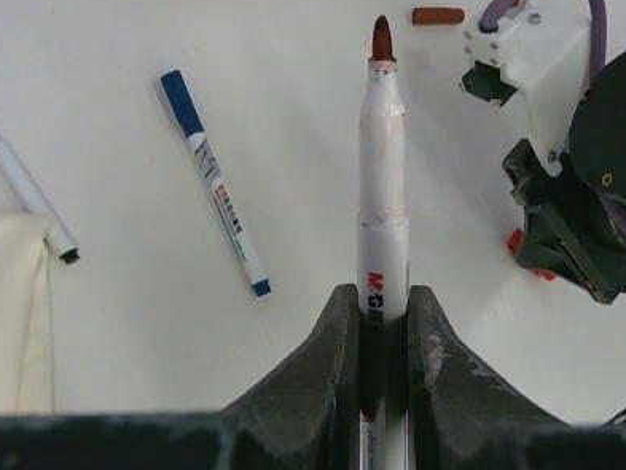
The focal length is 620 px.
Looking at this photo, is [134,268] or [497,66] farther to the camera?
[134,268]

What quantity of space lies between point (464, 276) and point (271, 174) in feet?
0.459

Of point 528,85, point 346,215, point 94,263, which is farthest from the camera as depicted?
point 346,215

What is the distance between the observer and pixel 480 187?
1.380 ft

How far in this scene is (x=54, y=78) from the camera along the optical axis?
35.5 centimetres

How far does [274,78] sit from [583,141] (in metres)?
0.227

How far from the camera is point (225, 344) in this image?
34.6 cm

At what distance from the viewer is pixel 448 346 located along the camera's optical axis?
4.00 inches

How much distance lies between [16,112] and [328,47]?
0.617ft

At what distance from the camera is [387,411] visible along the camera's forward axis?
124 millimetres

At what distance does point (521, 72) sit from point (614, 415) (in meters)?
0.266

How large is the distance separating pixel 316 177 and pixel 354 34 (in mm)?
110

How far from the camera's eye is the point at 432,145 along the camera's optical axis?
0.417 meters

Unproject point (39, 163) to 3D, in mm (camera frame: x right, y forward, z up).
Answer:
(-141, 342, 38)

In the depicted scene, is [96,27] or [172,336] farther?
[96,27]

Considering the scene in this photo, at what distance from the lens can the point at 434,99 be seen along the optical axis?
42.6cm

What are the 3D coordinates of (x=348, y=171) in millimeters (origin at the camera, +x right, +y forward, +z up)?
(23, 393, 40)

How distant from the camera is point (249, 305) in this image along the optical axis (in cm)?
35.5

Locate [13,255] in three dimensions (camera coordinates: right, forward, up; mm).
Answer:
(-139, 310, -9)

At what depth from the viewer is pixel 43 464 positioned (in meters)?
0.035

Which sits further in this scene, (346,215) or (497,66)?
(346,215)

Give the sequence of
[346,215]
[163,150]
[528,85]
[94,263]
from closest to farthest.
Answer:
[528,85] < [94,263] < [163,150] < [346,215]
